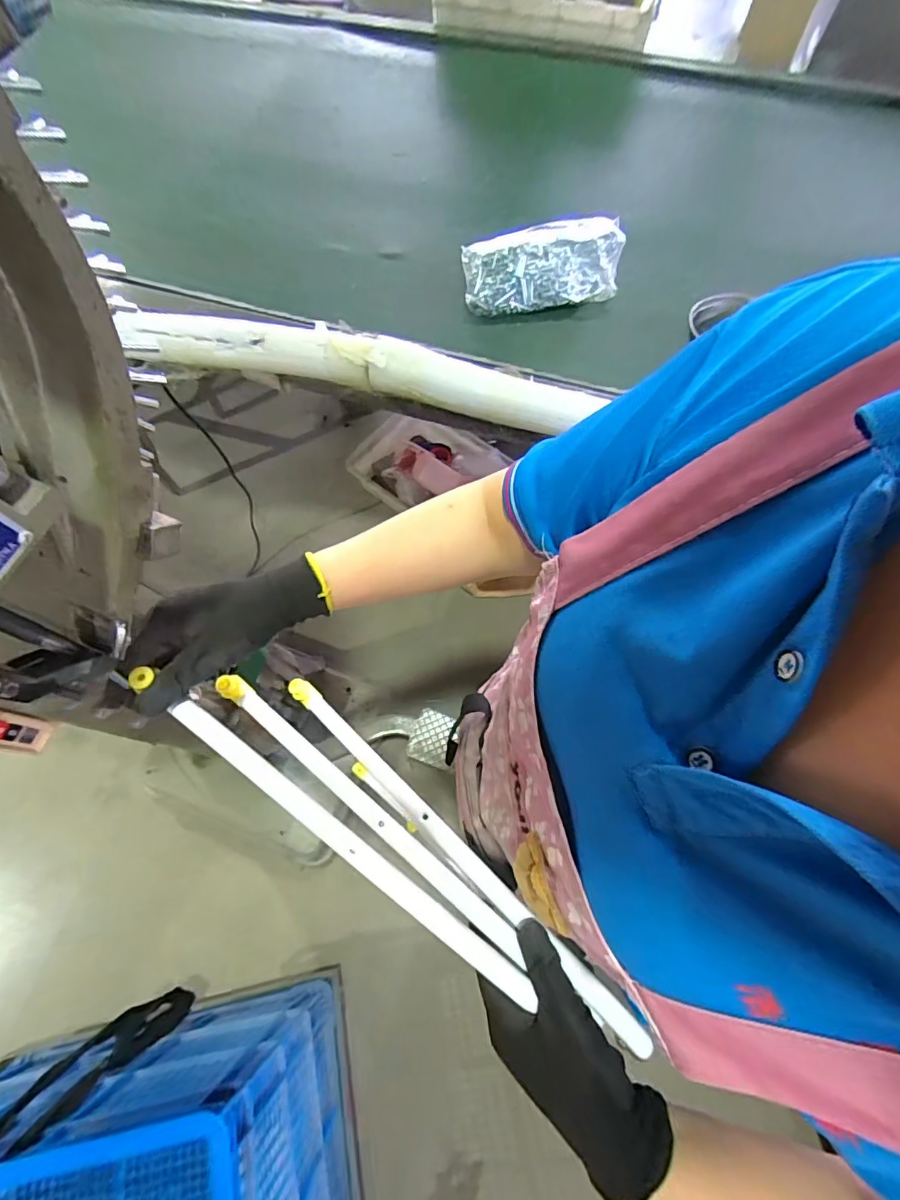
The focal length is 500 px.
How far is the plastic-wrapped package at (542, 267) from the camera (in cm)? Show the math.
Edge pixels: (462, 270), (625, 243)
Physical size ≈ 28.7 cm
Size in pixels = √((625 − 462)² + (270 − 243)²) = 165 px
Depth = focal length × physical size ÷ size in pixels = 500 × 28.7 ÷ 165 = 87.0 cm
